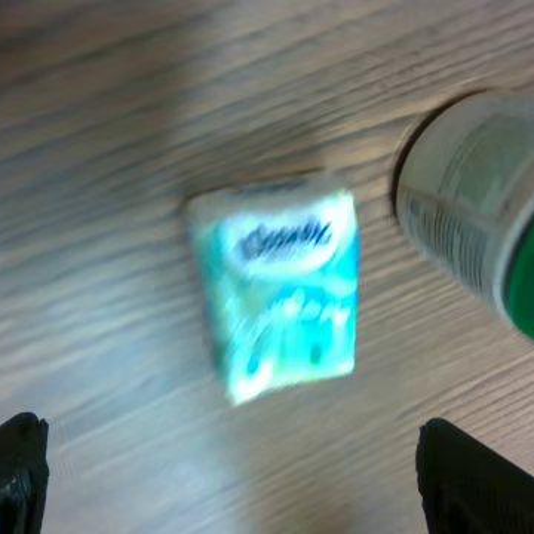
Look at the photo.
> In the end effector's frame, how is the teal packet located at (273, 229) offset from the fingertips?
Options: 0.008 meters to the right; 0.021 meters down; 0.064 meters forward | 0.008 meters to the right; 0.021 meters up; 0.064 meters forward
0.008 meters to the right; 0.021 meters up; 0.064 meters forward
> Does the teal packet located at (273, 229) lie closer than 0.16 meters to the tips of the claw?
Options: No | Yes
Yes
